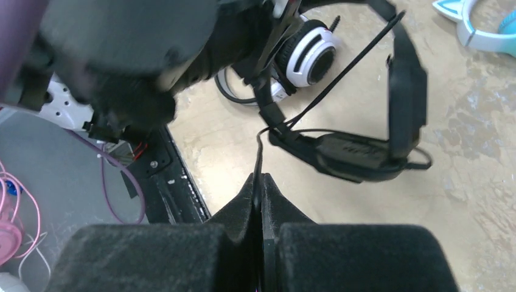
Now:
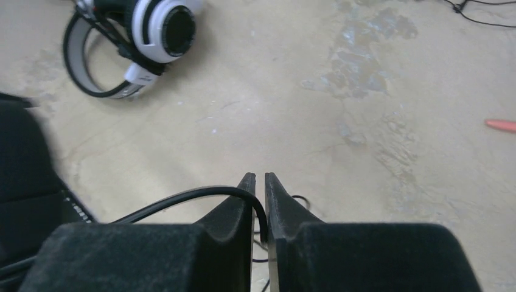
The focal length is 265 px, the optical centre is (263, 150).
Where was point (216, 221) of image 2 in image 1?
on the gripper
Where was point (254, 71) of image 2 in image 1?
[373, 111]
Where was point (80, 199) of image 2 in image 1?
[193, 180]
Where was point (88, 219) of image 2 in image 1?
[196, 198]
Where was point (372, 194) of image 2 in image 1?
[462, 249]
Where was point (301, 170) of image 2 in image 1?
[397, 208]
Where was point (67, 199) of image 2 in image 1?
[185, 176]
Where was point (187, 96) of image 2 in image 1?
[306, 117]
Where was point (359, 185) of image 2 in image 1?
[451, 238]
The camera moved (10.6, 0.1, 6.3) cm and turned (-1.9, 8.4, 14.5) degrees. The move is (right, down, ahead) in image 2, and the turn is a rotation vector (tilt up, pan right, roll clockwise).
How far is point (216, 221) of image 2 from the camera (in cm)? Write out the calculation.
Same point in image 1: it moves with the camera, so can't triangulate
Depth by eye ≈ 7.9 cm
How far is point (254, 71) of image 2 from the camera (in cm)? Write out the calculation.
Same point in image 1: (373, 111)
Lens distortion: small
With the camera's turn undone = (373, 111) rotated by (1.9, -8.4, -14.5) degrees = (317, 83)
Disparity in x = 317 - 254 = 63 px
Pixels from centre = 317 - 263 = 54 px
Depth = (focal length · move right - pixels from centre · move ahead) / disparity = (265 · 10.6 - 54 · 6.3) / 63 = (2809 - 340.2) / 63 = 2468.8 / 63 = 39.2 cm
